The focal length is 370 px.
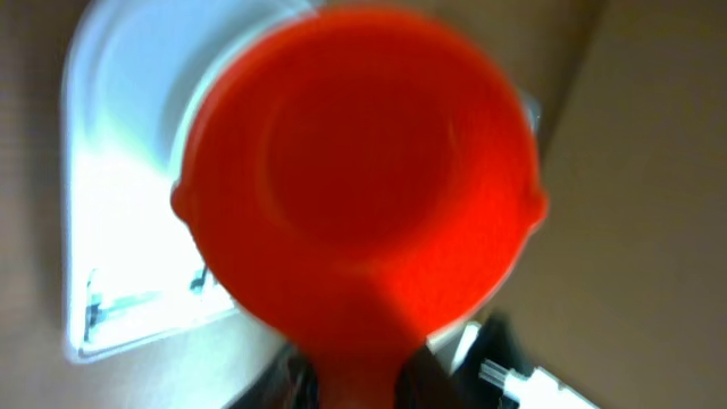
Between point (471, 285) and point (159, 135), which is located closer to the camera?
point (471, 285)

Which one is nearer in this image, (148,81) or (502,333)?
(148,81)

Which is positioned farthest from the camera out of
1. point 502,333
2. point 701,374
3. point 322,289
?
point 701,374

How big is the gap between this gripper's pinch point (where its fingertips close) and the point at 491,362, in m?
0.345

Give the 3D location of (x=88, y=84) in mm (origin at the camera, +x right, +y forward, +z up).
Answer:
(-118, 155, 51)

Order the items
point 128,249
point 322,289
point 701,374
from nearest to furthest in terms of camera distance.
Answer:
point 322,289 < point 128,249 < point 701,374

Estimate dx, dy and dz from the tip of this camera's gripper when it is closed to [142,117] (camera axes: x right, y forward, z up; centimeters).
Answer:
(-10.1, 7.2, 7.4)

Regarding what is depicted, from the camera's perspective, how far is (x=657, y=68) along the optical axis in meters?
0.653

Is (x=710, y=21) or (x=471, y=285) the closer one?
(x=471, y=285)

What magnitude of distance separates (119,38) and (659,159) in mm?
793

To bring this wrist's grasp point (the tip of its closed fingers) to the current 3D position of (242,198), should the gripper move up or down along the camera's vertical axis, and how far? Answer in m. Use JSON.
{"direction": "up", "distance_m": 0.035}

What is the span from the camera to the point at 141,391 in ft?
0.869

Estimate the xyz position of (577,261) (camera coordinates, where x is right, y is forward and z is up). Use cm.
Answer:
(41.4, 71.1, -11.0)

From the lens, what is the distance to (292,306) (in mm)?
79

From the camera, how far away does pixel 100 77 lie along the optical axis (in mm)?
154

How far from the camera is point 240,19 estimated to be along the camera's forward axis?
0.178 metres

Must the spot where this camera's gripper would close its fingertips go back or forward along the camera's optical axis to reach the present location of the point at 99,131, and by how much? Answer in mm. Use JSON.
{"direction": "forward", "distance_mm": 66}

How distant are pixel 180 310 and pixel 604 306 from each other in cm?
73.0

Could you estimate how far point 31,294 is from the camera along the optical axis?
0.191 meters

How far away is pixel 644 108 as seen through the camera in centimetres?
65.9

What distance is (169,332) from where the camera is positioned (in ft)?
0.865

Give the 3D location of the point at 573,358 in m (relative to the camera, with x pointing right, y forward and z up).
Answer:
(0.406, 0.712, -0.298)

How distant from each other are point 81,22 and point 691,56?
84.9 cm

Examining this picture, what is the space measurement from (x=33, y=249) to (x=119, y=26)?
121 millimetres

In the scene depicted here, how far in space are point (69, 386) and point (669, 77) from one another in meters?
0.896

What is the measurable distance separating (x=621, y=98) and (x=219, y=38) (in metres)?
0.756

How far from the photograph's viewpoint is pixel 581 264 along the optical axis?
708 mm
